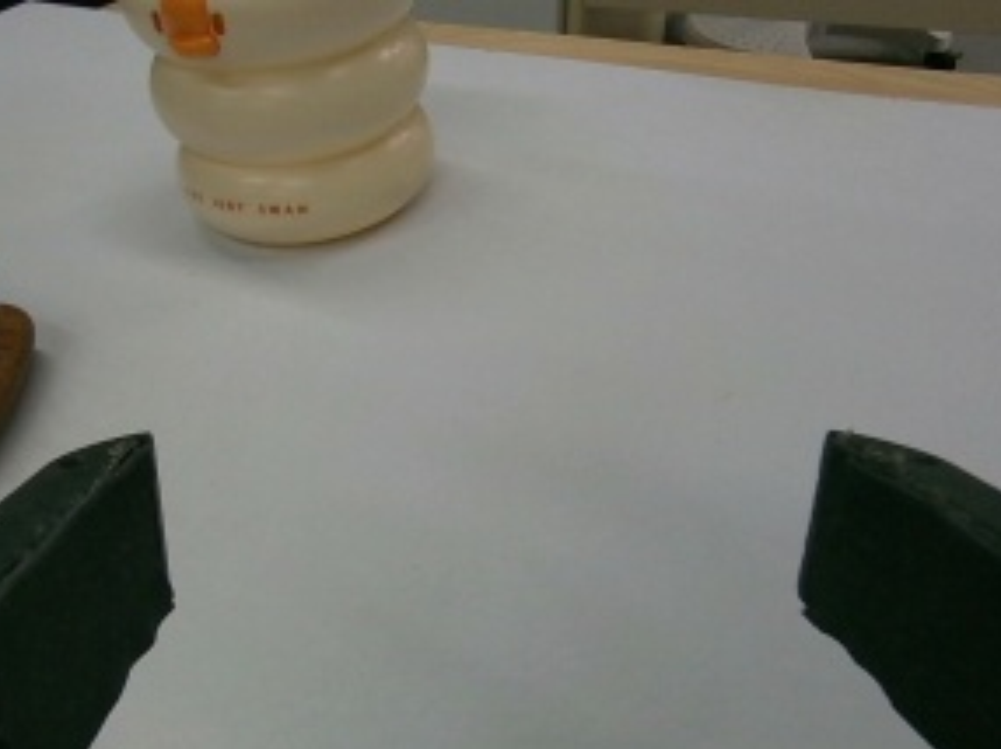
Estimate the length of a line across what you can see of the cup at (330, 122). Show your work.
True span ≈ 9.5 cm
Endpoints: (162, 122), (425, 122)
Apparent span = 425 - 162 = 263 px
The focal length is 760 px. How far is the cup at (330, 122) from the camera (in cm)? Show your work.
Depth = focal length * true span / apparent span = 760 * 9.5 / 263 = 27.5 cm
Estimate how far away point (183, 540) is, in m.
0.193
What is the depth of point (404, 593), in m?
0.176
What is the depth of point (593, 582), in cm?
17.3
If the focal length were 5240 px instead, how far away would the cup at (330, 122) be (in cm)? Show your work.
Depth = focal length * true span / apparent span = 5240 * 9.5 / 263 = 189.3 cm
